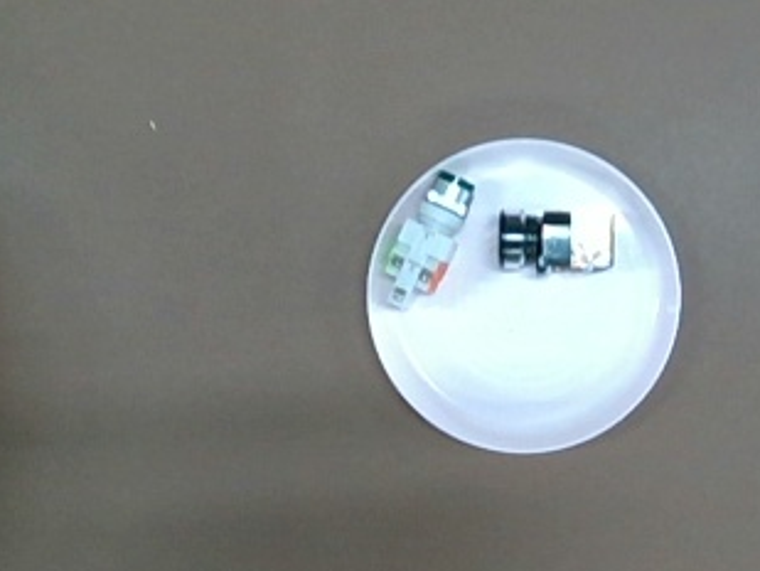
<question>How far back from the lens is the plate at (525, 360)?</question>
<answer>It's 22.6 inches away.</answer>
<question>Would you say the plate at (525, 360) is wider than 4.5 inches? Yes or no?</question>
<answer>Yes.</answer>
